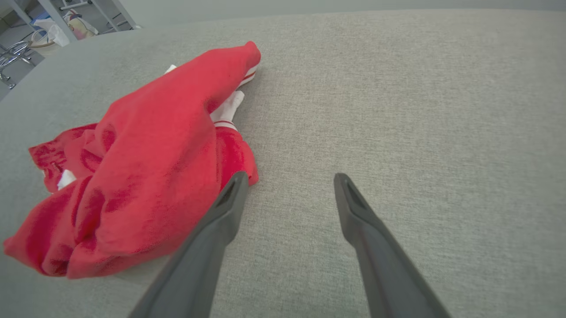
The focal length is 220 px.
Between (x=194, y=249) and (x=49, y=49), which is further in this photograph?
(x=49, y=49)

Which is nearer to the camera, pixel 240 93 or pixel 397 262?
pixel 397 262

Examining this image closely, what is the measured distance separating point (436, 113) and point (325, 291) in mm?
177

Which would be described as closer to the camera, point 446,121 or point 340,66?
point 446,121

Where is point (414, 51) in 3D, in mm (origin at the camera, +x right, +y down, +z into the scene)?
(147, -119, 238)

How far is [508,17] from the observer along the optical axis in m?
0.257

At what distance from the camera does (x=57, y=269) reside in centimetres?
13.6

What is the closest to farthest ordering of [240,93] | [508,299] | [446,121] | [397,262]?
[397,262], [508,299], [446,121], [240,93]

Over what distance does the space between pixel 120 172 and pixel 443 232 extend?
21.2cm

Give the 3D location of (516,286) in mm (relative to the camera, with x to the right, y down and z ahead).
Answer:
(149, 82, 128)

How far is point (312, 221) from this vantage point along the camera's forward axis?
168mm

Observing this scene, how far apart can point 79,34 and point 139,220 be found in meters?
1.568

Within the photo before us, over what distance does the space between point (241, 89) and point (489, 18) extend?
32.7cm

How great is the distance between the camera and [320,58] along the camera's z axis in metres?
0.253

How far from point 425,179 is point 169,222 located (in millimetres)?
184

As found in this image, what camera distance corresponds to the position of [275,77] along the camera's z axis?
0.249m

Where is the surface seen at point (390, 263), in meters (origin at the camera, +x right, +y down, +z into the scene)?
(0.032, 0.032, 0.064)

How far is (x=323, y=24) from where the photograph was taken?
11.88 inches

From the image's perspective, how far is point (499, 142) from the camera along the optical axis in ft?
0.563

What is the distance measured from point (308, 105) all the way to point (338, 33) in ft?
0.437

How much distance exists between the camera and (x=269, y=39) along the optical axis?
0.296 m

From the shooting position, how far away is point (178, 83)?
16.0 cm

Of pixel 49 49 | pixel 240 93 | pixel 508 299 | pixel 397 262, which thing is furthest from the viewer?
pixel 49 49
